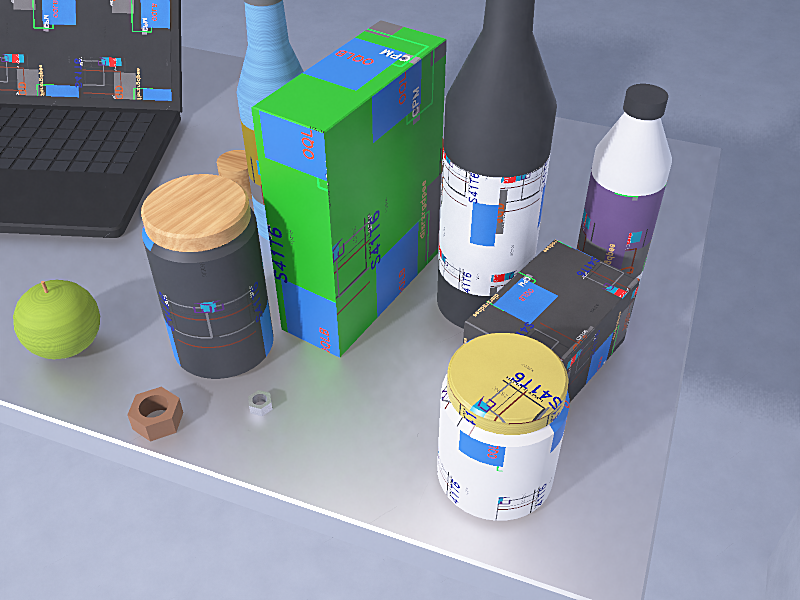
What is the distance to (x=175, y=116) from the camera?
2.917ft

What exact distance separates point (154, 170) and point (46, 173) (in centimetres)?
10.1

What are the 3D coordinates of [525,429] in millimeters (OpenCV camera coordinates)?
(72, 74, 480)

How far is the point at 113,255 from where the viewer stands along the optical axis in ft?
2.429

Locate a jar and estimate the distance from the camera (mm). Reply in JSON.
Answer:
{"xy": [501, 425], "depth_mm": 477}

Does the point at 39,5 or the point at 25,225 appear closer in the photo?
the point at 25,225

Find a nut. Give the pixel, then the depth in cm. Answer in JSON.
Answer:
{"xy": [258, 398], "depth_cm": 61.6}

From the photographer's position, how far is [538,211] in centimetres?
61.0

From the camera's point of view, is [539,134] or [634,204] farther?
[634,204]

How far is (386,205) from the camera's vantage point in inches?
24.43

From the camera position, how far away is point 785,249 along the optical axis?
183.1 cm

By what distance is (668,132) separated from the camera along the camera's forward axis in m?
2.178

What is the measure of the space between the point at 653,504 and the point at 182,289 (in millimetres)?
346

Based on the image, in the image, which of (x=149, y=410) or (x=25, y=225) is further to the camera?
(x=25, y=225)

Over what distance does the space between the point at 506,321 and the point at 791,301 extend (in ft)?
4.394

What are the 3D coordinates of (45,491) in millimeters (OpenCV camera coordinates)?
(-584, 315, 1376)

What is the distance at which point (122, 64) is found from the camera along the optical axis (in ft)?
2.923

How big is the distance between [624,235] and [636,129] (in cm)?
8.8

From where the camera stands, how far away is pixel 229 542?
4.292ft
